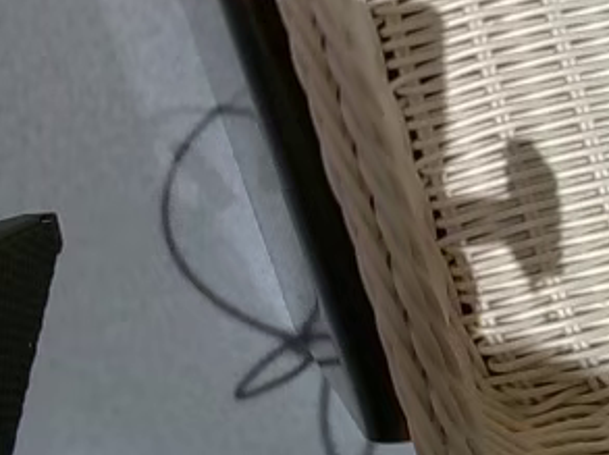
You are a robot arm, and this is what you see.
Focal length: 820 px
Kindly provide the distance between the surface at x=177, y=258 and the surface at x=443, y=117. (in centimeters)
~39.2 centimeters.
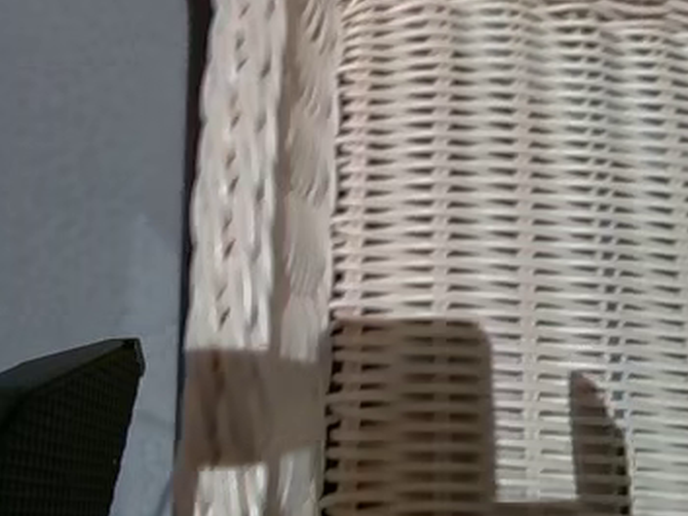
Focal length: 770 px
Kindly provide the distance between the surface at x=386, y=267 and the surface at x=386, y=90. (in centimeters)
~5.5 centimeters.
